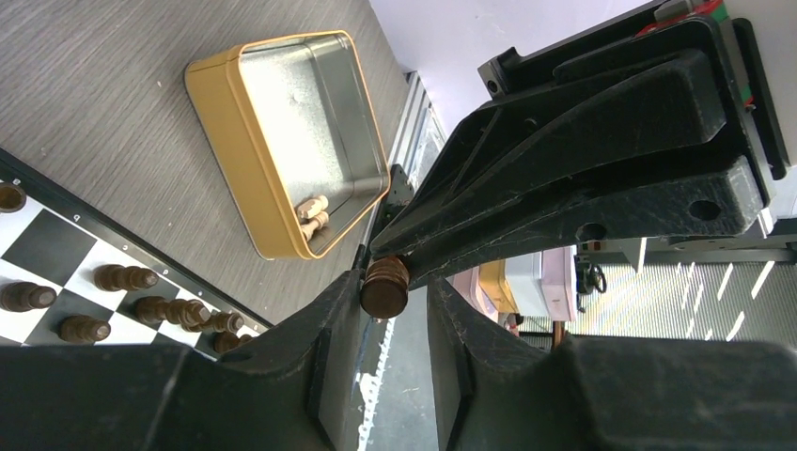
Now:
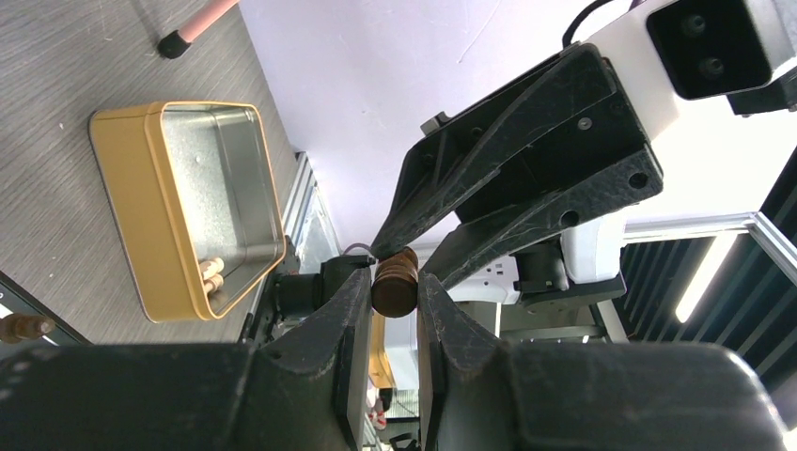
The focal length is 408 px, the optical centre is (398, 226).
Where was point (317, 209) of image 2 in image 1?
[432, 132]
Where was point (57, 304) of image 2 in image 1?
[178, 249]
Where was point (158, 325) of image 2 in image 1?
[271, 262]
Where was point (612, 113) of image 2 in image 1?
moved
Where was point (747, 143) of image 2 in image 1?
out of view
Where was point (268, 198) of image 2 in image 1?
[369, 130]
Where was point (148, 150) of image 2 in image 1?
[234, 99]
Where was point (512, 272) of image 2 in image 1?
hidden
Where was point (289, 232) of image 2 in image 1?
[401, 160]
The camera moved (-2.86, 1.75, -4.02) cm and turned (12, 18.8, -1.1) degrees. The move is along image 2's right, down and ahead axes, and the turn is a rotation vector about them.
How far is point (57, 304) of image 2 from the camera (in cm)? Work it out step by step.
Same point in image 1: (178, 249)
Lens distortion: small
Corrected for the turn = (178, 249) rotated by (-12, -18.8, 1.1) degrees = (-59, 351)
Parallax in x = -59 - 57 = -116 px
Pixels from centre = -59 - 398 = -457 px
Depth = (focal length * move right - pixels from centre * move ahead) / parallax = (408 * (-2.86) - (-457) * (-4.02)) / (-116) = (-1166.88 - 1837.14) / (-116) = -3004.02 / (-116) = 25.9 cm
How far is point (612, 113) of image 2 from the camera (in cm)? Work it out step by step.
Same point in image 1: it moved, so can't triangulate
Depth ~ 17.8 cm
